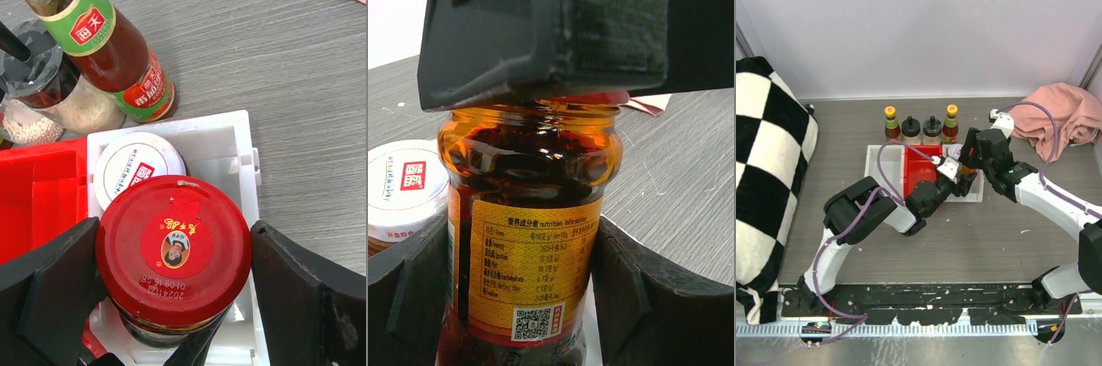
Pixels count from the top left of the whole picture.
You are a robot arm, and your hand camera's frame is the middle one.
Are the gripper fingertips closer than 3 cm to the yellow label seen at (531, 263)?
no
